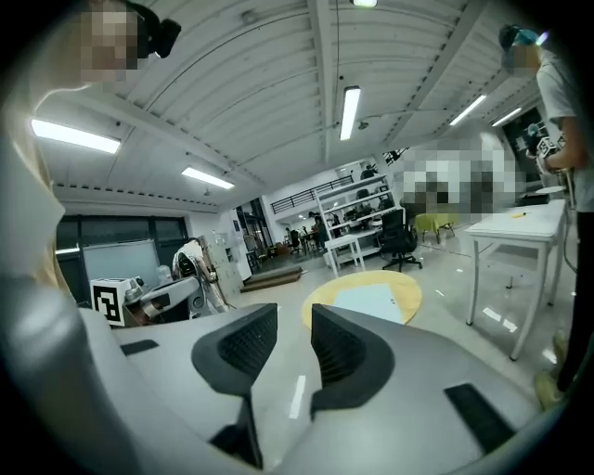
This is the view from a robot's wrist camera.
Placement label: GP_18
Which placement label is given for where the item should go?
The placement label given is GP_18.

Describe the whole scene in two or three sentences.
A wide-angle view looks past a gripper with two black fingertips into a bright indoor workspace with a white ceiling and strip lights. A round yellowish table stands ahead, with a white table to the right and robotic equipment to the left. People stand at both sides of the view, and shelves and an office chair are further back.

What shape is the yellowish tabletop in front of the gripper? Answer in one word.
Round

Where along the depth axis is the point seen at (371, 300), counting from the camera? (Unit: m) Answer in a sentence.
The distance between the lens and the point seen at (371, 300) is 0.49 meters.

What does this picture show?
It shows a gripper's view of a large indoor workspace with tables, shelves, robotic equipment and people.

